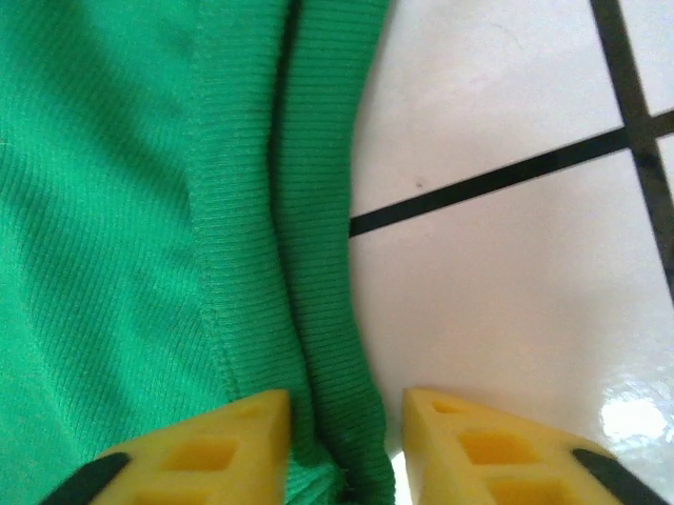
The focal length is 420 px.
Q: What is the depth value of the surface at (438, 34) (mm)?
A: Roughly 78 millimetres
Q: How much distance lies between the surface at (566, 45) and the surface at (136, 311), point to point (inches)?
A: Roughly 4.1 inches
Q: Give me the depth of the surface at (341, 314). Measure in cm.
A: Roughly 9.0 centimetres
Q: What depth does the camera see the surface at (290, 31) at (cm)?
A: Roughly 8.0 centimetres
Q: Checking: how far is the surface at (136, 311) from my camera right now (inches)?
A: Roughly 3.9 inches
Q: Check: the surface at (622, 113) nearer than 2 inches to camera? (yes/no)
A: No
